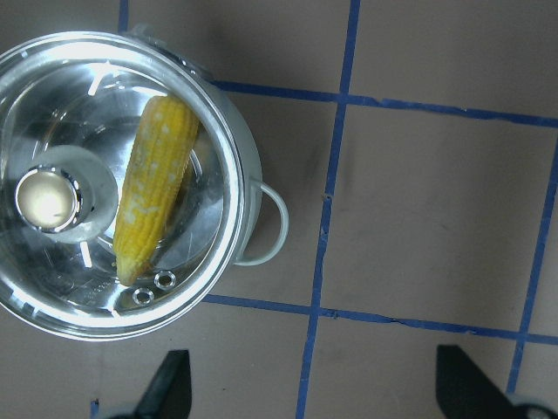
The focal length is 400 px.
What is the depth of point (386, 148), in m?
0.43
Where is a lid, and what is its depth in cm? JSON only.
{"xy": [78, 89], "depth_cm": 35.9}
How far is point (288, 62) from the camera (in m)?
0.43
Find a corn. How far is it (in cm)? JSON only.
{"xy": [167, 130], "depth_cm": 34.6}
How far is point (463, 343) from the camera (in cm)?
45.8
